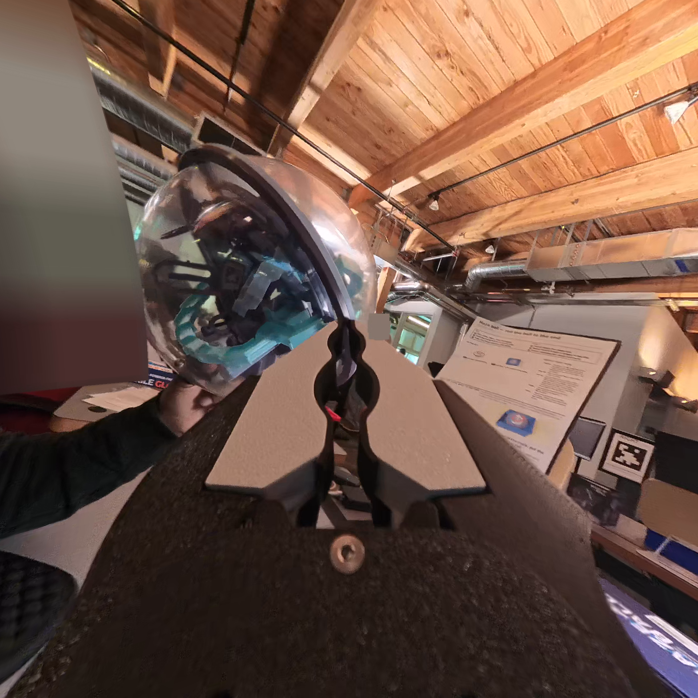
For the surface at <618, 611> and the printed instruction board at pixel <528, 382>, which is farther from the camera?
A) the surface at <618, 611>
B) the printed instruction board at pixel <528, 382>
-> B
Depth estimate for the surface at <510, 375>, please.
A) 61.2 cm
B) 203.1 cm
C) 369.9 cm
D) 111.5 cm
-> A
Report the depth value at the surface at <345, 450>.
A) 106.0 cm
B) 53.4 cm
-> A
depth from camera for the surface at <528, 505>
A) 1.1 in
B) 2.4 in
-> B
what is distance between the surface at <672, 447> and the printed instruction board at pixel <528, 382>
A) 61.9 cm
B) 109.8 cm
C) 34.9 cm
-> B
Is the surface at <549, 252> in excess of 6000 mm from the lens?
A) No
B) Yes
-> A
